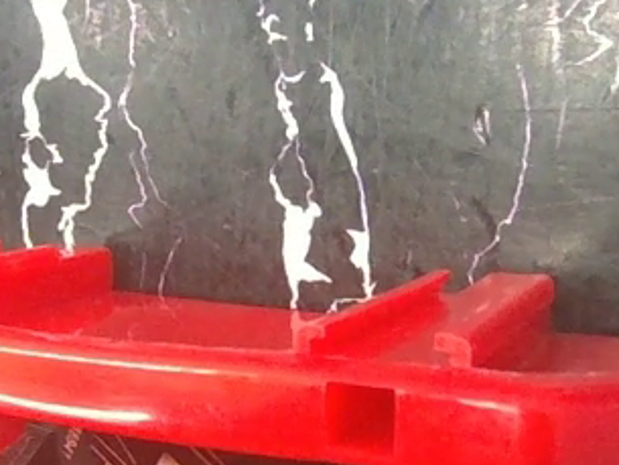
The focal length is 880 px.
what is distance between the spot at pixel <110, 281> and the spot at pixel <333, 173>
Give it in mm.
56 mm
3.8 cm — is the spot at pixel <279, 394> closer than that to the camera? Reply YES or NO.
NO
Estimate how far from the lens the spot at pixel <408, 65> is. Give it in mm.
160 mm
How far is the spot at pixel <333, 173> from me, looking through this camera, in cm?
16.8 cm
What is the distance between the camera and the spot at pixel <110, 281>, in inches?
7.4 in
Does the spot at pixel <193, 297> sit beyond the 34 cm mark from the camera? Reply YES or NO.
NO
